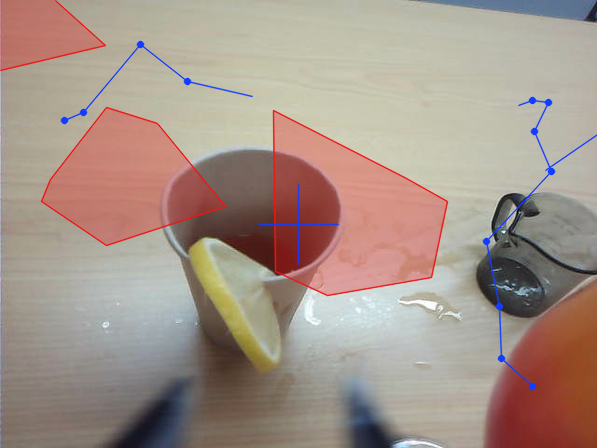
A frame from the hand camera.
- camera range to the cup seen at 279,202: 220 millimeters.
